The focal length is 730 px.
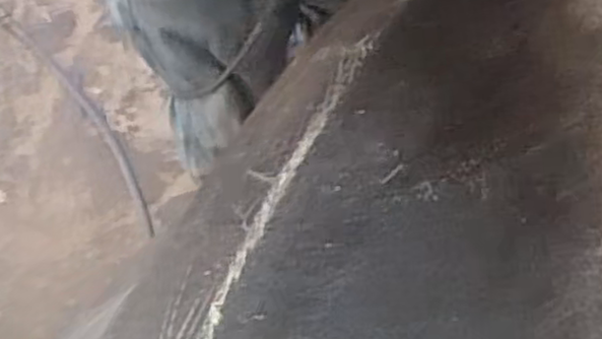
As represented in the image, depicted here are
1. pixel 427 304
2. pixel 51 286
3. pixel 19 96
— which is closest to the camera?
pixel 427 304

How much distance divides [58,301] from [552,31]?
46.19 inches

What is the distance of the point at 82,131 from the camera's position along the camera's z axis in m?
1.381

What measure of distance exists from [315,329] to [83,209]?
3.918ft

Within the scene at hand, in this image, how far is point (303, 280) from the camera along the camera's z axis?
217mm

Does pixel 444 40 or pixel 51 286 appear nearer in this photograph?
pixel 444 40

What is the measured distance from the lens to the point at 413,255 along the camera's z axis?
0.213m

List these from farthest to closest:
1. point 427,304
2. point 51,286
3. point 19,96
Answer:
point 19,96 → point 51,286 → point 427,304

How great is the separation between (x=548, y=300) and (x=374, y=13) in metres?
0.127

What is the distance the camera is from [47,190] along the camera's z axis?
1340 millimetres

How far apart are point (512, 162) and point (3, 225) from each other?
1275 millimetres

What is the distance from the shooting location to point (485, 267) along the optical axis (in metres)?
0.207

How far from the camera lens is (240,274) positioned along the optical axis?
8.92 inches

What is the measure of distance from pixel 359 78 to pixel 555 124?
6.6 centimetres

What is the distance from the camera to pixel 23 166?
1.362 meters

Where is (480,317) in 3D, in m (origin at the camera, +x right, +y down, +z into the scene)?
(0.048, 0.039, 0.200)

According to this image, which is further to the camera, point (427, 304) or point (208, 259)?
point (208, 259)

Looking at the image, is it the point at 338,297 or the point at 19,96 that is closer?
the point at 338,297

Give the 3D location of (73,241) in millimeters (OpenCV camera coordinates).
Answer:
(-410, 127, 1310)

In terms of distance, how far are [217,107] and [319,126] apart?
55.9 centimetres

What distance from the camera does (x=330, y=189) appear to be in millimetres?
230

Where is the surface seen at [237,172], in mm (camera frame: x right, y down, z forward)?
(-24, 1, 267)

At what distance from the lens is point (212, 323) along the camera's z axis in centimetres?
22.1
